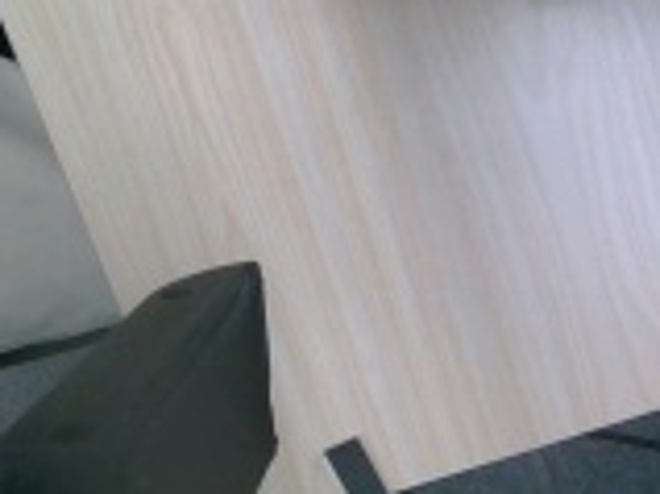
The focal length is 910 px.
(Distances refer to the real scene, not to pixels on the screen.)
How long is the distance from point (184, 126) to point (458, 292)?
0.536ft

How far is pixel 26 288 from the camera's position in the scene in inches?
22.79

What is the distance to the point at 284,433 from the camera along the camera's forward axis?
0.510m

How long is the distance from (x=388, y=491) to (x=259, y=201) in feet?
0.589

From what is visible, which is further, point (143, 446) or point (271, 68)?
point (271, 68)

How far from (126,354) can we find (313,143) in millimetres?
393

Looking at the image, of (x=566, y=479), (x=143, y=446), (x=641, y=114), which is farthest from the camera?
(x=566, y=479)

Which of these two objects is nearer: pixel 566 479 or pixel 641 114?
pixel 641 114

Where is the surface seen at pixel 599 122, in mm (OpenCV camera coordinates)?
(141, -65, 456)

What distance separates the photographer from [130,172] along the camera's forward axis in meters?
0.480

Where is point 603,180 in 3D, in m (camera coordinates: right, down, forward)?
(0.145, -0.035, 0.462)

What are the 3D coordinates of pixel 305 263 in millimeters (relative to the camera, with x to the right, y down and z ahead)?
(-11, 9, 486)

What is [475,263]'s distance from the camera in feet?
1.571

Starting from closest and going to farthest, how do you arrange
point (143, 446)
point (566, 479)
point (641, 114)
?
point (143, 446) < point (641, 114) < point (566, 479)

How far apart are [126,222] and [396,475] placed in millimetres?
200

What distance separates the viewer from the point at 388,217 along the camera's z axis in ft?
1.563

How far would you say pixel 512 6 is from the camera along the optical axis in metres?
0.446

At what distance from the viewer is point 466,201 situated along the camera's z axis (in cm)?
47.1

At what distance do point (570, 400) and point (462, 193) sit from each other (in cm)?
13.4

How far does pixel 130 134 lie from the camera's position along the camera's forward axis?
18.72 inches

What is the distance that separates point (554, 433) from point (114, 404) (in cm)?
45.7

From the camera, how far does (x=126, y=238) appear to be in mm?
488
